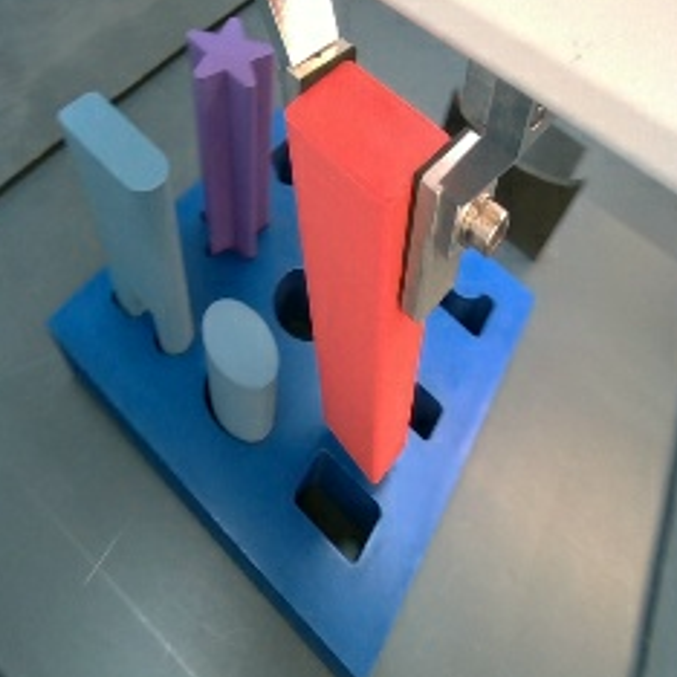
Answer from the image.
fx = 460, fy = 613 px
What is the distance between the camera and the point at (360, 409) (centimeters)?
19.7 centimeters

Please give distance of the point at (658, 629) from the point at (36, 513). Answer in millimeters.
391 millimeters

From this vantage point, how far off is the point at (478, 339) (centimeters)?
30.7 centimeters

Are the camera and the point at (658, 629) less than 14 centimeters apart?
No

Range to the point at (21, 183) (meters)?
0.356 meters

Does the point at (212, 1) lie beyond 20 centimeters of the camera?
Yes

